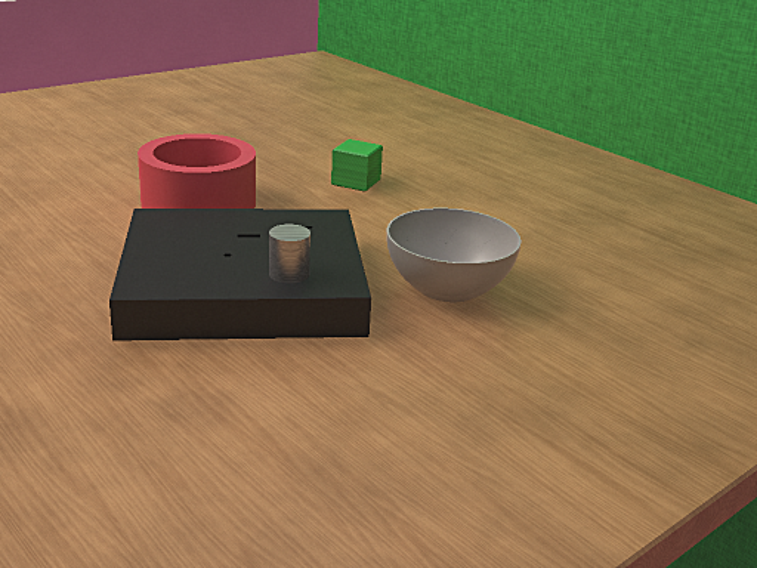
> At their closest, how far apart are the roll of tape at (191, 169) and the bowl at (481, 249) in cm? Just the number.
15.6
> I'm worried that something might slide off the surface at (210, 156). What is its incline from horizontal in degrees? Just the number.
90
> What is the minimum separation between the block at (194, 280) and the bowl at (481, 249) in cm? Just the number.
2.1
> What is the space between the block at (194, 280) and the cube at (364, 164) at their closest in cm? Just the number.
11.8
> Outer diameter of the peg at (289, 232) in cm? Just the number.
2.8
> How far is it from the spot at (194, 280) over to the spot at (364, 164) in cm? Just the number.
28.2
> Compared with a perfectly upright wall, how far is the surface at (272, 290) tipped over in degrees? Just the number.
89
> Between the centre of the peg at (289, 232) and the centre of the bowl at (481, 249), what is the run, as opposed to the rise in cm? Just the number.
12.9
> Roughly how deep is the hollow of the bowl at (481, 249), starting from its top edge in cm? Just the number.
4.2
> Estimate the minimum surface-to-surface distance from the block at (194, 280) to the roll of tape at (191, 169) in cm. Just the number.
3.5
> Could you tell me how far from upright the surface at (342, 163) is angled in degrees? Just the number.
0
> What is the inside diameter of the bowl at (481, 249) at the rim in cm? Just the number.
9.7
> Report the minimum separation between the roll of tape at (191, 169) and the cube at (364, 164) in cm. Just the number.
8.0
